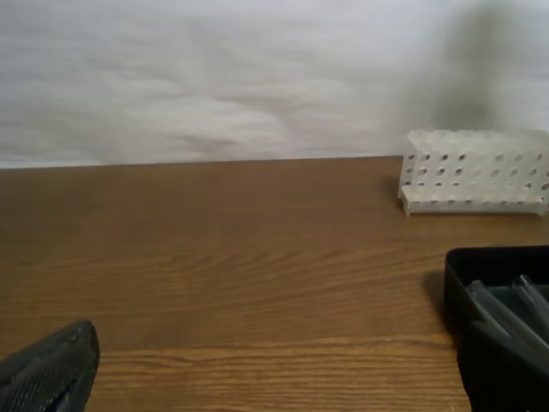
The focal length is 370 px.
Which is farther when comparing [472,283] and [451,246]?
[451,246]

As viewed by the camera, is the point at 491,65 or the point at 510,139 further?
the point at 491,65

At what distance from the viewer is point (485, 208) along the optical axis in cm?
48.0

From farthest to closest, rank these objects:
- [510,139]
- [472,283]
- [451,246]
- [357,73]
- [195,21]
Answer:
[357,73]
[195,21]
[510,139]
[451,246]
[472,283]

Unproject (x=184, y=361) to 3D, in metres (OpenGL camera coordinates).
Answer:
(-0.073, -0.126, -0.300)

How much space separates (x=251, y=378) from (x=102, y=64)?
497 mm

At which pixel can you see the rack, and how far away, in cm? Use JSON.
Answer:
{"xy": [480, 172], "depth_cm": 45.7}

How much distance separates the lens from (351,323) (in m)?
0.329

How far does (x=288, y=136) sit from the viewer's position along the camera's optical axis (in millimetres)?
619

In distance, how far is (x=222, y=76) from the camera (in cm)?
56.7

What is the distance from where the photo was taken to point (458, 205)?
0.479m

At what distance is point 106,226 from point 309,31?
391 millimetres

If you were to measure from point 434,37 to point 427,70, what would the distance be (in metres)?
0.047

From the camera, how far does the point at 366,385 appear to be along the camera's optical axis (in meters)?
0.277

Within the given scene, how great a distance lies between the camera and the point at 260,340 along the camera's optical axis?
315 mm

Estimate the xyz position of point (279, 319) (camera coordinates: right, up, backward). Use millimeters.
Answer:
(5, -103, -335)

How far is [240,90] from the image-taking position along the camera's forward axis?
57.9cm

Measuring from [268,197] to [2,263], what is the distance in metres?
0.327

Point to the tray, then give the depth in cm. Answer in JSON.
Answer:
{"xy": [541, 256], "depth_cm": 34.7}
